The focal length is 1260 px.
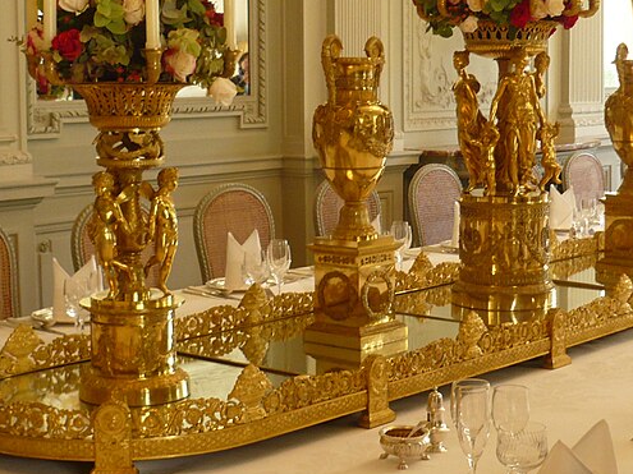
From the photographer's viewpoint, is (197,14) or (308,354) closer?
(197,14)

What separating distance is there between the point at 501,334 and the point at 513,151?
2.01 feet

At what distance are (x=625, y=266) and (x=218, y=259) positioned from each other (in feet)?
4.47

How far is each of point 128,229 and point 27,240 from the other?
299 cm

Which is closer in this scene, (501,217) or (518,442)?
(518,442)

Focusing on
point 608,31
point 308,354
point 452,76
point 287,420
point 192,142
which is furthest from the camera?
point 608,31

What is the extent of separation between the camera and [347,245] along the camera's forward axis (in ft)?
8.42

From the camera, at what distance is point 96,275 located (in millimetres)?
3132

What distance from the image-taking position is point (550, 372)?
8.49 ft

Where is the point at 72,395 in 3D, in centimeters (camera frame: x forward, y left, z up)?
(225, 42, -28)

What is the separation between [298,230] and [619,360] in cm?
354

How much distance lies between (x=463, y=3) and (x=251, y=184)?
125 inches

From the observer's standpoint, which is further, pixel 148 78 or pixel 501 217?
pixel 501 217

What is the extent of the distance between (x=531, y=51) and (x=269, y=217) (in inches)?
57.1

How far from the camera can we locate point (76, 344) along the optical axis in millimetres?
2518

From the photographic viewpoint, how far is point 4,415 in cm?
203

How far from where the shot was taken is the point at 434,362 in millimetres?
2348

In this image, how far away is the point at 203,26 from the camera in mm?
2131

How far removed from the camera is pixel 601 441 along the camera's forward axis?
5.49 ft

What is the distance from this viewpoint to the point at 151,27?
2.03m

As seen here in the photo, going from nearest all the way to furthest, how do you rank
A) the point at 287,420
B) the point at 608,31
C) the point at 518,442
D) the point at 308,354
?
the point at 518,442 < the point at 287,420 < the point at 308,354 < the point at 608,31

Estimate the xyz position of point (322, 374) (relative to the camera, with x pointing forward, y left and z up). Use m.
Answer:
(2.17, -0.01, -0.24)

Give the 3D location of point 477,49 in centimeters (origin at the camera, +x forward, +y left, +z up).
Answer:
(293, -38, 44)
